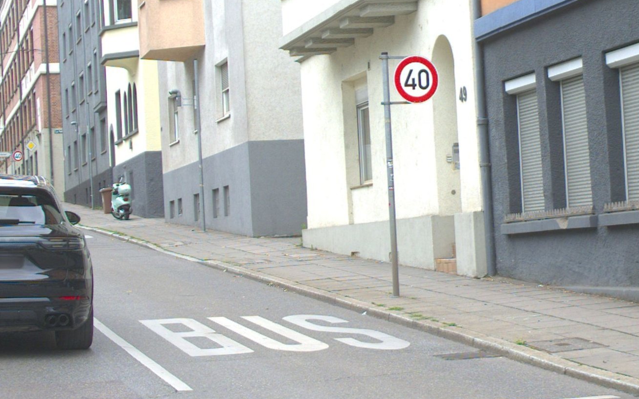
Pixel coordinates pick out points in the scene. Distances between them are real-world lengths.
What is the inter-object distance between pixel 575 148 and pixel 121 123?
1846 inches

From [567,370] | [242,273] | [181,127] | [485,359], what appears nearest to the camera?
[567,370]

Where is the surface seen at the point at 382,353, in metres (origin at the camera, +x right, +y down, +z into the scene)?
(0.59, 1.43, 15.57)

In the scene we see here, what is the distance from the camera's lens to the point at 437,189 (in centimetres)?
2488

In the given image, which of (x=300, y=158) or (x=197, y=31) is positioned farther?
(x=197, y=31)

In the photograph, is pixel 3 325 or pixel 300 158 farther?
pixel 300 158

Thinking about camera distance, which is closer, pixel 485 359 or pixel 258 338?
pixel 485 359

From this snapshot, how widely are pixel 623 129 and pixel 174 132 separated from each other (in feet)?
118

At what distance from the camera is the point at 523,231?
842 inches

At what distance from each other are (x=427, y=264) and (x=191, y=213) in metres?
23.8

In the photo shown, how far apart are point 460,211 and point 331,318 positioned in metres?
5.04

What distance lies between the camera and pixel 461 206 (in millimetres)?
24172

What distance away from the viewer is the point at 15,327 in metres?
14.5

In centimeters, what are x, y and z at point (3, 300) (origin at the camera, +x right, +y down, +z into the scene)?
(-270, 86, 1444)

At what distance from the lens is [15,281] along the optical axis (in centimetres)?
1444

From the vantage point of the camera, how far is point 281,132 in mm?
36974

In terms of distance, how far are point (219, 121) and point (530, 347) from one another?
2775 cm

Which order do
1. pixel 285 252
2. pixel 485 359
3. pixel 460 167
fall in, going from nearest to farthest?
1. pixel 485 359
2. pixel 460 167
3. pixel 285 252

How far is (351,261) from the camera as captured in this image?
2737cm

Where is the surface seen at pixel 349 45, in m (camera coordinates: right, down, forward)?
(0.50, -2.58, 28.19)

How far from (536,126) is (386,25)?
4.89 m

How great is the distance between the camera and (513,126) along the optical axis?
21831mm

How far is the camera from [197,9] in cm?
4169
